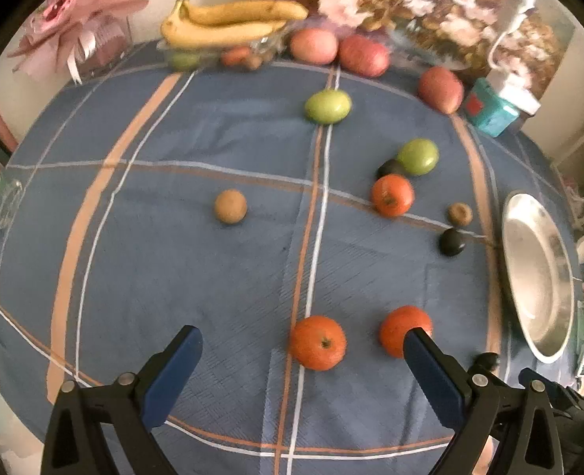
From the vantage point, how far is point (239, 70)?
0.919 ft

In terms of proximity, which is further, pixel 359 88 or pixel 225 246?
pixel 359 88

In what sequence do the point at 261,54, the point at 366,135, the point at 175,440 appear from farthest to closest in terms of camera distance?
1. the point at 261,54
2. the point at 366,135
3. the point at 175,440

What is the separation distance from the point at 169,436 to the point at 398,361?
19.0cm

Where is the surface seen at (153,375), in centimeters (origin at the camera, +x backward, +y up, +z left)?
(-6.2, -4.5, 4.7)

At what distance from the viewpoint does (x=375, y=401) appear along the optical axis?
146 millimetres

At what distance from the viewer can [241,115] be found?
0.787 feet

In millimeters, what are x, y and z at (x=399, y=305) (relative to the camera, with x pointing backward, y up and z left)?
(-178, -54, -87)

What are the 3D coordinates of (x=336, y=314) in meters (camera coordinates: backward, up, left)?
(-0.171, -0.057, -0.033)

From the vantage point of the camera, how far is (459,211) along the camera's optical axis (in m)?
0.20

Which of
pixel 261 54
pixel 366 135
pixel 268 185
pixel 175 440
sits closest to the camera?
pixel 175 440

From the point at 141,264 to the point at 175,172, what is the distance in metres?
0.09

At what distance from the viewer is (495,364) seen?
0.14 meters

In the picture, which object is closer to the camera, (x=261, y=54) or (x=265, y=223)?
(x=265, y=223)

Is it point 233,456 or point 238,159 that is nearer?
point 233,456

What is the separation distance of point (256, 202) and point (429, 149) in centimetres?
18.0

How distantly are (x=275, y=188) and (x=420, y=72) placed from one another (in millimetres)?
375

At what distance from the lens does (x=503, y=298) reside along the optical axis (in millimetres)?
189

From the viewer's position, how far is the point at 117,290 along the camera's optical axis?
0.16 meters

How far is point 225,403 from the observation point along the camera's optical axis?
0.451 ft

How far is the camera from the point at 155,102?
24.7cm

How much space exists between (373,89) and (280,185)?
226 mm

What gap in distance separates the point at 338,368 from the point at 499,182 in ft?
1.10
